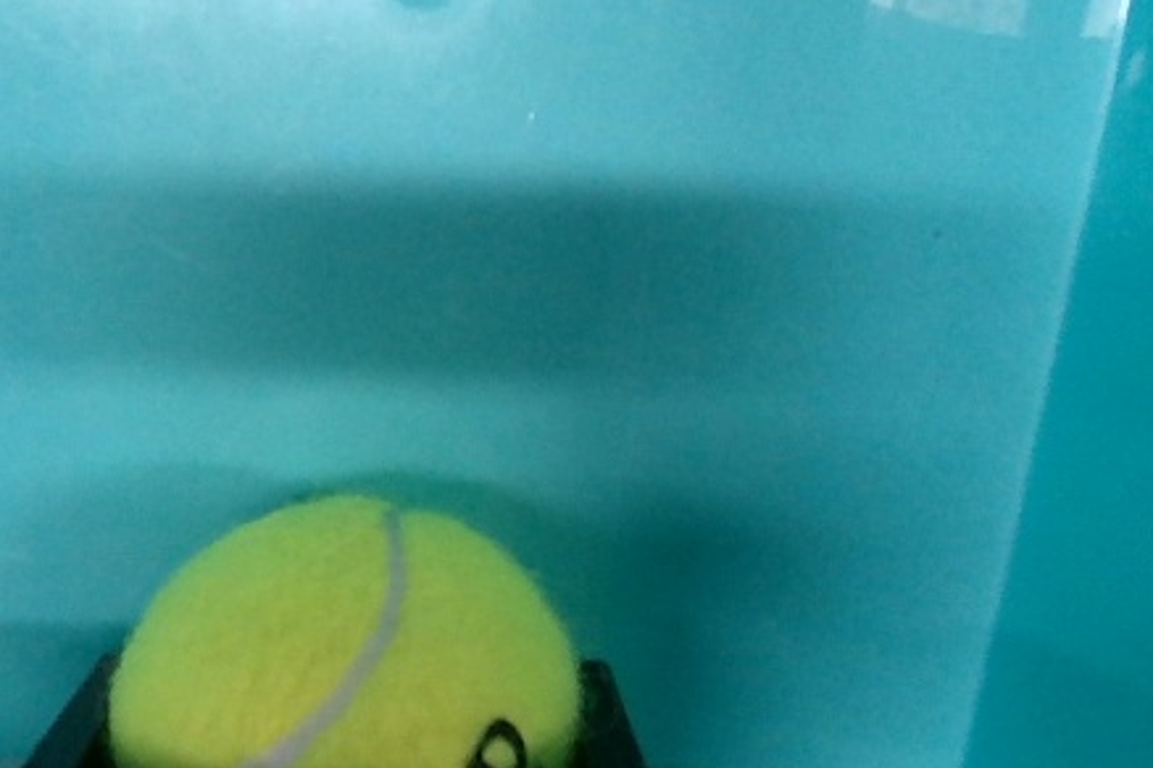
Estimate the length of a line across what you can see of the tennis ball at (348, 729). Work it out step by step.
Real size ≈ 5.6 cm
Edges: (111, 729), (575, 729)
Apparent size = 575 - 111 = 464 px
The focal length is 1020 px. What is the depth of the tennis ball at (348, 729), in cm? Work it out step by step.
Depth = focal length · real size / apparent size = 1020 · 5.6 / 464 = 12.3 cm
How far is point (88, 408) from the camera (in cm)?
15.9
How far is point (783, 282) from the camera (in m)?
0.161
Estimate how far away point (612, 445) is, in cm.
16.6
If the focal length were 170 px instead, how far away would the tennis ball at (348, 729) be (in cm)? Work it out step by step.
Depth = focal length · real size / apparent size = 170 · 5.6 / 464 = 2.1 cm
